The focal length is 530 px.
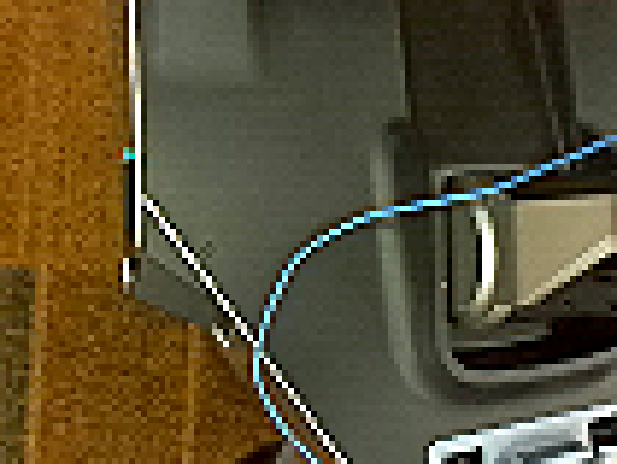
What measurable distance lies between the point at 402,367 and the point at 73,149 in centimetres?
48.6

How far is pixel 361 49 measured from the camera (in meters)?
0.465

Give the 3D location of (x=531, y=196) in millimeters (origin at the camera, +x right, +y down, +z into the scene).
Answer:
(158, -25, 362)

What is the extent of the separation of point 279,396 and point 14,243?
1.383 feet

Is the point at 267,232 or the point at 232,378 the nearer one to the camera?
the point at 267,232

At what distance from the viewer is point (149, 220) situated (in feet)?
1.384

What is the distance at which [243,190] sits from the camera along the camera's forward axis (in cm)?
44.3

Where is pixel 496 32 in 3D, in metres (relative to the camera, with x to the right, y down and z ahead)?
(0.197, -0.210, 0.540)

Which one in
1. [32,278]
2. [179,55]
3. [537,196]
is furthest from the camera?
[32,278]

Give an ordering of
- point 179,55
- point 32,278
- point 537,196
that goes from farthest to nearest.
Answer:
point 32,278
point 179,55
point 537,196

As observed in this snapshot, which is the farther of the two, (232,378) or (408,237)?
(232,378)

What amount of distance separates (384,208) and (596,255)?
0.189 meters

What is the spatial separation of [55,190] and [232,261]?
0.355 m

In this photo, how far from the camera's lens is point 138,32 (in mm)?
433

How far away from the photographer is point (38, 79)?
68.0cm

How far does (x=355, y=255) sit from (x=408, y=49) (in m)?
0.210

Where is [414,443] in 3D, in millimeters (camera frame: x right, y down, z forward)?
(91, 181, 446)

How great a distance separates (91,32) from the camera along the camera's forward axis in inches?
27.26

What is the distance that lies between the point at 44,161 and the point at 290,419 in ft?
1.505

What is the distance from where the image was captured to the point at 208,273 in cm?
43.1

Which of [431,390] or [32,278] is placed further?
[32,278]

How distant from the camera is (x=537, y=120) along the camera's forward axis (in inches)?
20.63

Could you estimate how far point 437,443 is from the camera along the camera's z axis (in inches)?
17.60
